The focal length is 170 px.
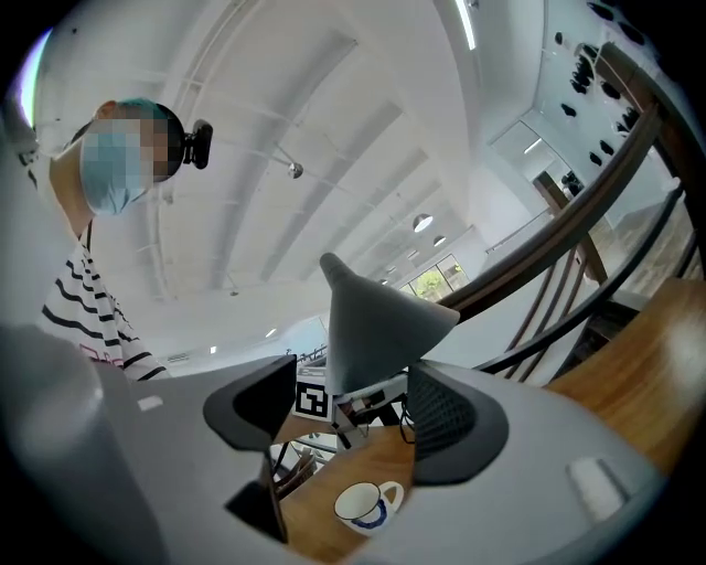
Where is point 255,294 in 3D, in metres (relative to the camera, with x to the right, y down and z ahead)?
(-3.089, 0.519, 5.116)

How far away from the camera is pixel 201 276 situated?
3496mm

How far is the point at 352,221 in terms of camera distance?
4.933 metres

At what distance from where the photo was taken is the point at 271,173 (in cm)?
251.0

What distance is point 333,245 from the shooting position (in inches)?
212.58

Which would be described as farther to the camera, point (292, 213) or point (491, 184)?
point (292, 213)

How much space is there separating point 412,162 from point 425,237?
411.9 centimetres

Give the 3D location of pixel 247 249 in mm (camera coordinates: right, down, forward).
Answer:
(-2555, -727, 3832)

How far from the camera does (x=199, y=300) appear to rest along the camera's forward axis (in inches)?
151.03

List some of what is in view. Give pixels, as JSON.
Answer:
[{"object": "blue ring", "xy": [382, 516]}]

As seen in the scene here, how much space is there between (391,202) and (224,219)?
4.294m

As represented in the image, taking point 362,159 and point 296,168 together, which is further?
point 362,159

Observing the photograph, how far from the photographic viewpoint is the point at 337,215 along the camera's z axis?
4401 millimetres

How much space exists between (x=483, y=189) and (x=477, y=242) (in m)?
4.587

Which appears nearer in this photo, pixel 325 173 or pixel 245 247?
pixel 325 173

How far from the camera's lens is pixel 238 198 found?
8.403ft

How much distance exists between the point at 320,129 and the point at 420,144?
8.226 ft

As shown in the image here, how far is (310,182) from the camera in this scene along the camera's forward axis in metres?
3.162
